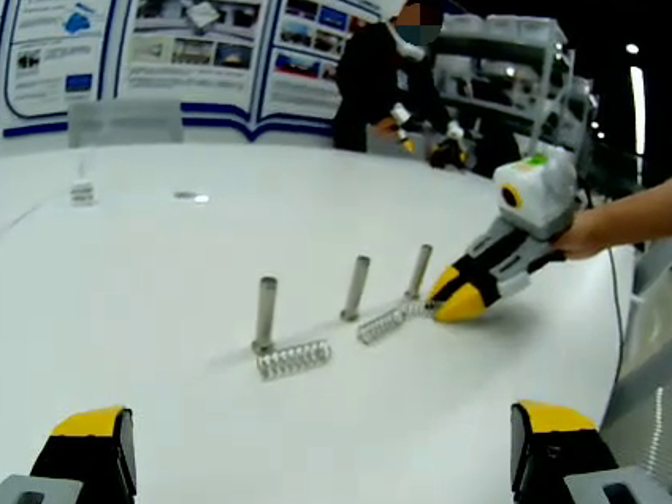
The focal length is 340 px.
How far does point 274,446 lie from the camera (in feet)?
0.534

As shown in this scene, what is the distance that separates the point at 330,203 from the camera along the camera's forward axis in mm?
610

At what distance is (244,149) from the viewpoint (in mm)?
1007

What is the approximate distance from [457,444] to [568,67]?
289.1cm

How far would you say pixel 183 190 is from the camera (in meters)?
0.524

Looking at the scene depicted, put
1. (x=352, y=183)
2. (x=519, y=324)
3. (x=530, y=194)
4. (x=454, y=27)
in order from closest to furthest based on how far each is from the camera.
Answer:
(x=530, y=194)
(x=519, y=324)
(x=352, y=183)
(x=454, y=27)

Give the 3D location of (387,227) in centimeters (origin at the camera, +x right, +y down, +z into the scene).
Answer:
(8.4, -4.0, 54.4)

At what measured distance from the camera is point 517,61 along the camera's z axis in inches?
85.72

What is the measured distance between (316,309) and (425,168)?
4.011ft

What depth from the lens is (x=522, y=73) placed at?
2.753 meters

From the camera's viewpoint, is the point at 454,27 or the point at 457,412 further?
the point at 454,27

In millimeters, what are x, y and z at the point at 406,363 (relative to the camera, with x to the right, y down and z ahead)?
(56, 87, 250)

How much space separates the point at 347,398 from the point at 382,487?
0.224 ft

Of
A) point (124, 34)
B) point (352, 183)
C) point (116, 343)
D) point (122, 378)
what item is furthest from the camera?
point (124, 34)

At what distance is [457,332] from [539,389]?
100 millimetres

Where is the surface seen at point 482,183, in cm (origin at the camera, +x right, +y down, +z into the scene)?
(67.9, -31.6, 142.5)

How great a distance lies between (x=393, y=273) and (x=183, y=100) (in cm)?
206.2

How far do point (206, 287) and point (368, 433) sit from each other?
19.1cm

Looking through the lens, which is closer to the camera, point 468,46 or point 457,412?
point 457,412

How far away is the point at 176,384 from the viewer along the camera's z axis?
185mm

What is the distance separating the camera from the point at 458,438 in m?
0.186

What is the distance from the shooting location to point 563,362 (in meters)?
0.276

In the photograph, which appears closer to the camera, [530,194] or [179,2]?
[530,194]
